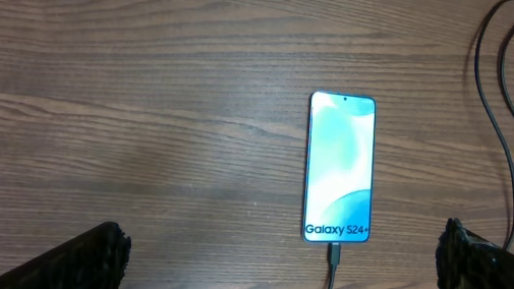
[INFO] depth at the phone at (x=337, y=217): 347 mm
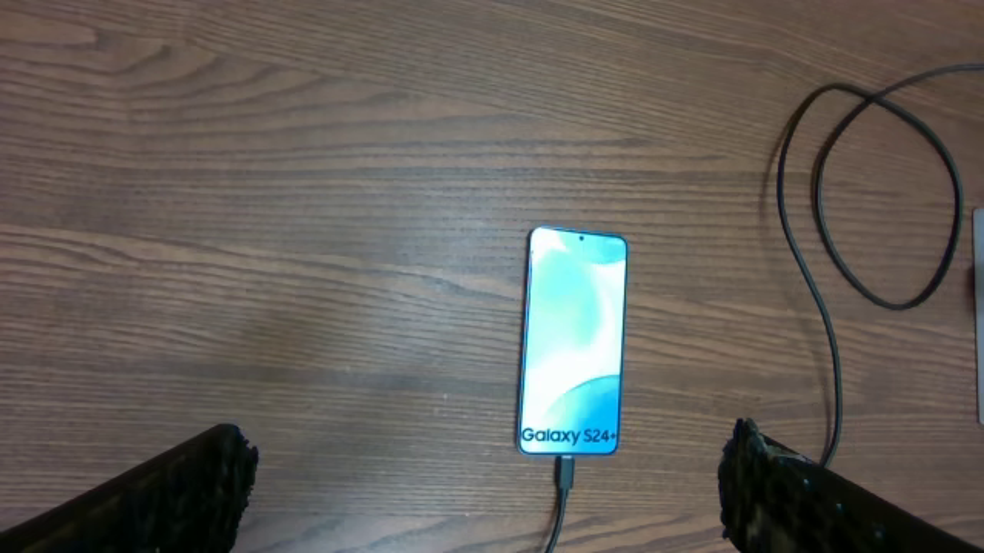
[INFO] depth at the phone at (x=569, y=417): 347 mm
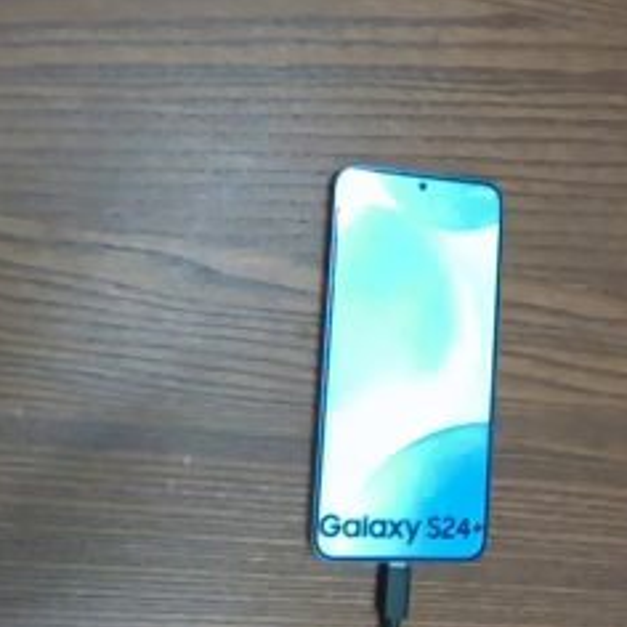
[INFO] depth at the phone at (x=402, y=495): 347 mm
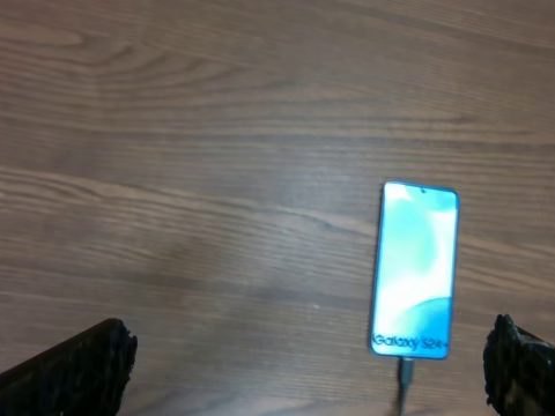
[INFO] depth at the phone at (x=417, y=242): 348 mm
